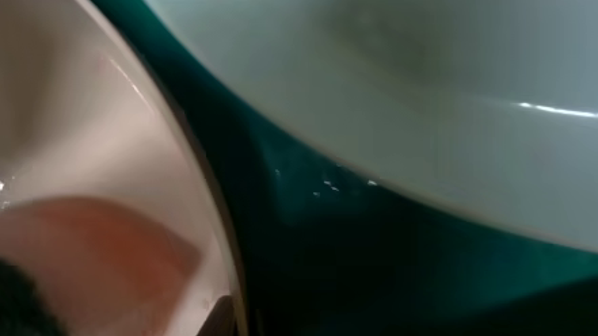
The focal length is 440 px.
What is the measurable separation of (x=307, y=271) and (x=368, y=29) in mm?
52

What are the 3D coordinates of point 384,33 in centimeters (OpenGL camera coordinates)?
(1.5, 2.5, -8.3)

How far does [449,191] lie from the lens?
3.28 inches

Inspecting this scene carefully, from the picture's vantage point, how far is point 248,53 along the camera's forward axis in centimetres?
8.6

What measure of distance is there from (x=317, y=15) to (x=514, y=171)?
4.5 centimetres

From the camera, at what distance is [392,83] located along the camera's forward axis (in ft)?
0.276

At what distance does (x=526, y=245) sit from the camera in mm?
87

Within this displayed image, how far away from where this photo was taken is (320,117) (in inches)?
3.39

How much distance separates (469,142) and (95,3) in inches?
3.31

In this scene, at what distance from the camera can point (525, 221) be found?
0.267 feet

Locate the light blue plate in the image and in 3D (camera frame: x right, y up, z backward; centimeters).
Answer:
(427, 41), at (2.3, 2.3, -8.2)

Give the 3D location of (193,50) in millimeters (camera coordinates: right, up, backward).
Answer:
(-22, 24, -89)

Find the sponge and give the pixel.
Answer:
(87, 273)

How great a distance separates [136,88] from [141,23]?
0.048ft

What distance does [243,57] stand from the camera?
8.7cm

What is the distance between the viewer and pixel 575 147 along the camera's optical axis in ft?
0.263
